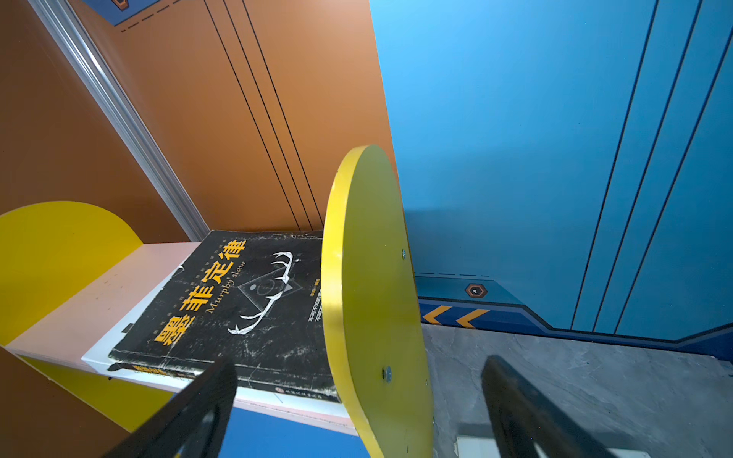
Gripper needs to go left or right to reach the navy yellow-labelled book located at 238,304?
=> left
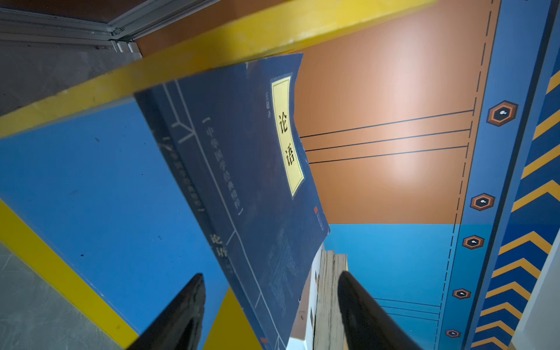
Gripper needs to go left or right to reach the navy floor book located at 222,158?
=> left
